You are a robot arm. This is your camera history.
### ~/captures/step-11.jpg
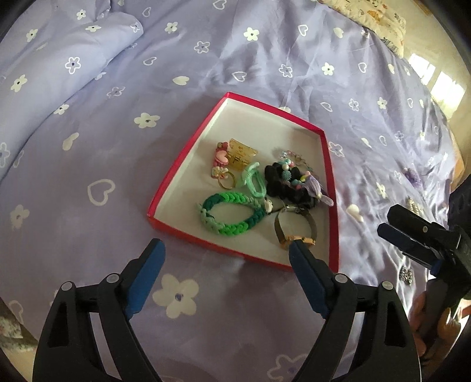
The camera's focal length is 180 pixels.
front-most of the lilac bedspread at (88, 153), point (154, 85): the lilac bedspread at (88, 153)
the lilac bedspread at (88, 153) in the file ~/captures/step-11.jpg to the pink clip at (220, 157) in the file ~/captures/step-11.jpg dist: 20 centimetres
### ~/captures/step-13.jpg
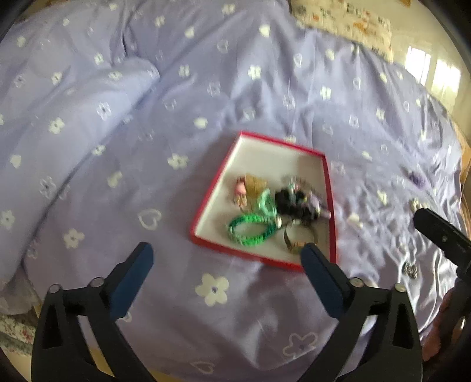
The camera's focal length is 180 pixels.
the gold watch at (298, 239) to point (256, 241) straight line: 7 centimetres
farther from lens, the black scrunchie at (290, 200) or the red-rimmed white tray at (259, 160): the red-rimmed white tray
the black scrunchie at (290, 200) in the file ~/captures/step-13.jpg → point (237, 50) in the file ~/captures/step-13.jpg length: 47 centimetres
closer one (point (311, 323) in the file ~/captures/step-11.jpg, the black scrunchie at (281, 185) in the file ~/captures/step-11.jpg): point (311, 323) in the file ~/captures/step-11.jpg
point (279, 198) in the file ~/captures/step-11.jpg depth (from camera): 23 centimetres
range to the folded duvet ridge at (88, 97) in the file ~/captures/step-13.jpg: 32 centimetres
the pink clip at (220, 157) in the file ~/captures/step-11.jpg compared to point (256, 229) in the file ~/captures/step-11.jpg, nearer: point (256, 229) in the file ~/captures/step-11.jpg
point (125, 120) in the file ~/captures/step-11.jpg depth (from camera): 25 centimetres
